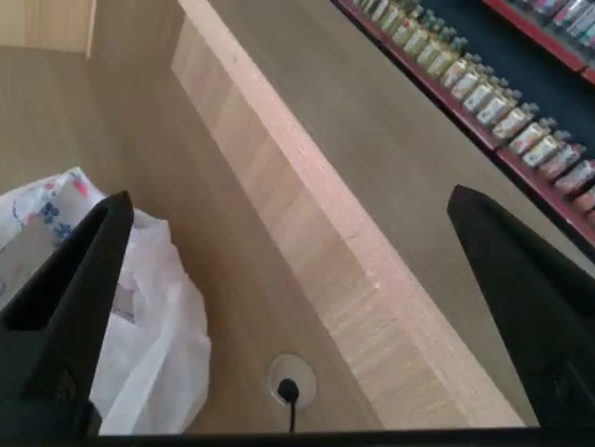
> Taking the spot at pixel <424, 389> as the closer one, how much farther is the spot at pixel <144, 78>, in inches? Return JSON.
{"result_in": 9.9}
> Between the spot at pixel <91, 174> and the spot at pixel <206, 410>, which is further from where the shot was taken? Return JSON.
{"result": "spot at pixel <91, 174>"}
> how much farther is the spot at pixel <286, 354> compared to the spot at pixel <190, 352>
Measure in inches. Return JSON.
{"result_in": 3.4}
> What is the distance between the camera and the spot at pixel <391, 420>, in inches? Return JSON.
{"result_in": 15.7}
> how far between the spot at pixel <91, 174> and the spot at pixel <424, 389>
Measure in inches. Return JSON.
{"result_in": 16.7}
> Not the pixel distance, the real one: how far is the spot at pixel <144, 78> from the spot at pixel <206, 410>, in inches? Return JSON.
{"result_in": 19.6}
> What is the distance between the spot at pixel <190, 352> and the spot at pixel <286, 354>, measured point to point, in inches? Return JSON.
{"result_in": 4.7}
